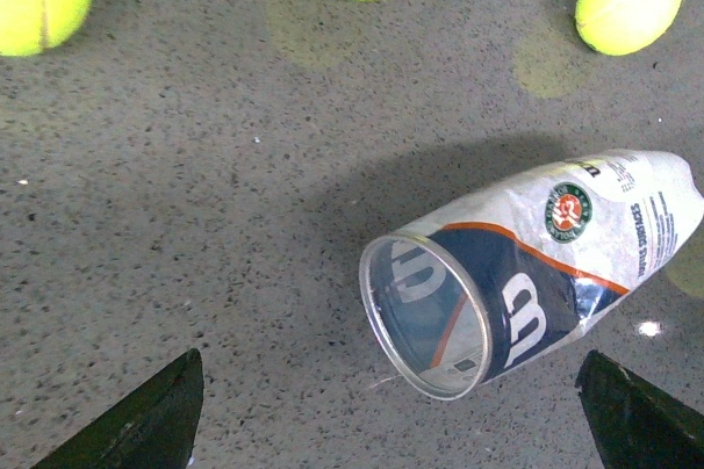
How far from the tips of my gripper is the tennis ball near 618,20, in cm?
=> Around 35.8 cm.
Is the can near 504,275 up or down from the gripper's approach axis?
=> Down.
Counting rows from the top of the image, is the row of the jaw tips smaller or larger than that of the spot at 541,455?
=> Smaller.
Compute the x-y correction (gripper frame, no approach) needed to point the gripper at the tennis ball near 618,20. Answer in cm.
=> Right 18.7 cm, up 6.2 cm.
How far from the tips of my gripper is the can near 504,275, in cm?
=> Around 9.9 cm.
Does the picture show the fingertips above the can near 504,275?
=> No.
